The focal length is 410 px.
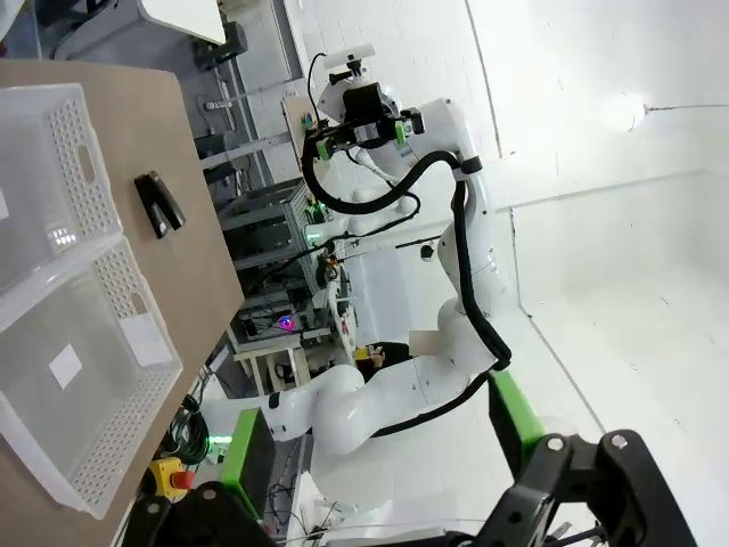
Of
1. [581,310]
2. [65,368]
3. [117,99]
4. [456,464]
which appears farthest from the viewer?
[581,310]

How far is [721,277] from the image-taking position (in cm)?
352.0

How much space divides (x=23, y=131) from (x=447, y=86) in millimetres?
3734

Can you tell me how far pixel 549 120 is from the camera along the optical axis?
3.611m

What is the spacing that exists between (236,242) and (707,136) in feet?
16.939

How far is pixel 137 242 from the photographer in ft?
2.021

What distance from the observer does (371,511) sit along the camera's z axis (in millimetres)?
1138

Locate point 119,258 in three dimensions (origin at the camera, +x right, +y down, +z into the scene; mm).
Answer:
(-331, -29, 485)

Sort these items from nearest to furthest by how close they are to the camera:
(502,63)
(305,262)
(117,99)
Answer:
(117,99) < (305,262) < (502,63)

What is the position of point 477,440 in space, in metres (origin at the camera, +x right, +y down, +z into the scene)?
(0.864, 1.247, 2.980)

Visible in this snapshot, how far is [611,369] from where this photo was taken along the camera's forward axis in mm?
3163

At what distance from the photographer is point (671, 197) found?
12.595 feet

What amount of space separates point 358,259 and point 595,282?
3.206 metres

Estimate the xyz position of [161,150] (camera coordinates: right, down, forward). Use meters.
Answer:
(-0.409, -0.257, 0.728)

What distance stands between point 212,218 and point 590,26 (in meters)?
4.155

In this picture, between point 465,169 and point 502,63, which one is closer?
point 465,169

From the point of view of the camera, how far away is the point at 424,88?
11.599ft

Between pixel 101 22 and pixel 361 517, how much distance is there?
2.486 metres

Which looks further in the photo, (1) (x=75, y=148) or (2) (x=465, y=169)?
(2) (x=465, y=169)

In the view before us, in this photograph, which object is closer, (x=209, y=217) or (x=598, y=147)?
(x=209, y=217)

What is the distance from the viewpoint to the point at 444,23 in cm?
324.9

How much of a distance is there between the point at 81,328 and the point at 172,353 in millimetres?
143

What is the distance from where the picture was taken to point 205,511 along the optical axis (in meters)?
0.090
